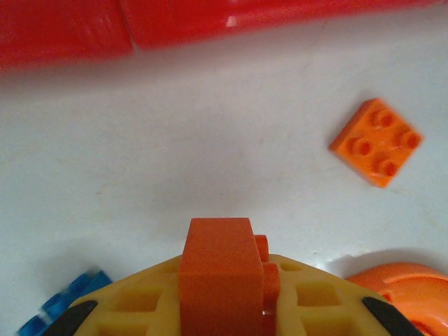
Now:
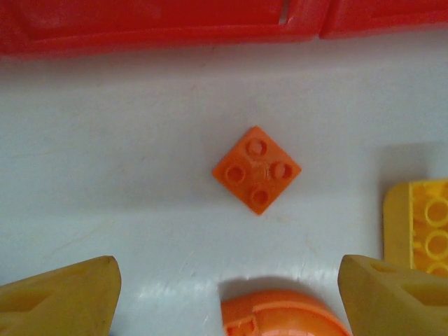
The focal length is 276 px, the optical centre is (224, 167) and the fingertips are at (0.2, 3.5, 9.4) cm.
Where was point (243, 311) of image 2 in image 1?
[375, 285]
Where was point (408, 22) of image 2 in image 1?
out of view
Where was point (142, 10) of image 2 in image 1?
out of view
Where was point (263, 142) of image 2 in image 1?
[385, 113]
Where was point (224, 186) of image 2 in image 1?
[350, 160]
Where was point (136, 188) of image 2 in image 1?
[256, 171]
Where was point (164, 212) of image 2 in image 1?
[284, 193]
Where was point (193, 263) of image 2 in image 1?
[315, 241]
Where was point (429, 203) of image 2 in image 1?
out of view
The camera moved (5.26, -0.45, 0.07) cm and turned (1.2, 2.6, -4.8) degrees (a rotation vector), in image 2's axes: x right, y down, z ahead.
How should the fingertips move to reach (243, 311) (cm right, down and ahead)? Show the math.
Match in image 1: (375, 285)
Lens distortion: small
With the camera's turn undone = (375, 285) rotated by (-1.2, -2.6, 4.8) degrees = (350, 301)
Parallax in x = 350 - 243 = 107 px
Pixels from centre = 350 - 224 = 126 px
Depth = (focal length × move right - pixels from centre × move ahead) / parallax = (276 × 5.26 - 126 × 0.07) / 107 = (1451.76 - 8.82) / 107 = 1442.94 / 107 = 13.5 cm
Right of the camera = (x - centre x) × depth / focal length = (243 - 224) × 13.5 / 276 = 0.9 cm
Down from the camera = (y - centre y) × depth / focal length = (311 - 167) × 13.5 / 276 = 7.0 cm
From the fingertips = (right, down, depth) - fingertips = (0.9, 7.0, 13.5) - (0.2, 3.5, 9.4) = (0.7, 3.5, 4.1) cm
Between the fingers? no
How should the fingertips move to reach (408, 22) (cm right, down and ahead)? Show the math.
Match in image 1: out of view, so can't triangulate
Estimated depth ≈ 10.8 cm
Right of the camera ≈ 7.3 cm
Down from the camera ≈ -5.8 cm
From the fingertips = (right, down, depth) - fingertips = (7.3, -5.8, 10.8) - (0.2, 3.5, 9.4) = (7.1, -9.3, 1.4) cm
Between the fingers? no
